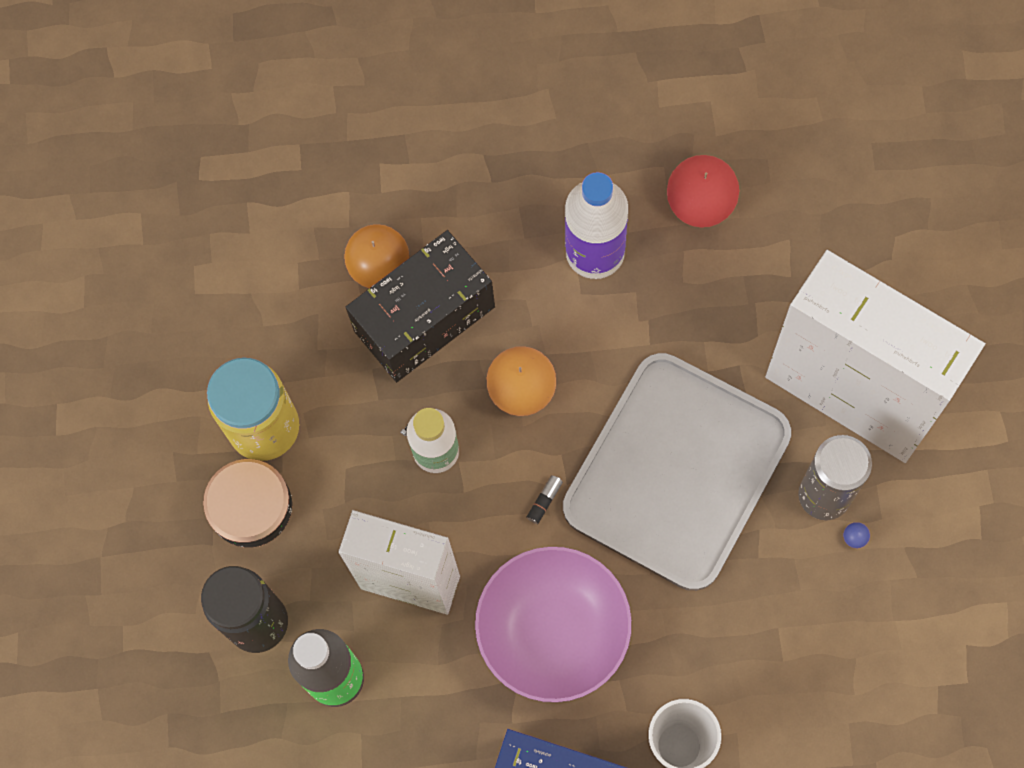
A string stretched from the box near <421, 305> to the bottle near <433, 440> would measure 0.5 feet.
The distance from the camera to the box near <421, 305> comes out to 5.8 feet.
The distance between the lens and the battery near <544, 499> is 5.8 feet.
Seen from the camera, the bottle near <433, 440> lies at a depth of 5.6 feet.
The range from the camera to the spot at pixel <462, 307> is 5.8 feet.
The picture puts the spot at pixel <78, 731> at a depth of 5.7 feet.
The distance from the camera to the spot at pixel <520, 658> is 5.7 feet.
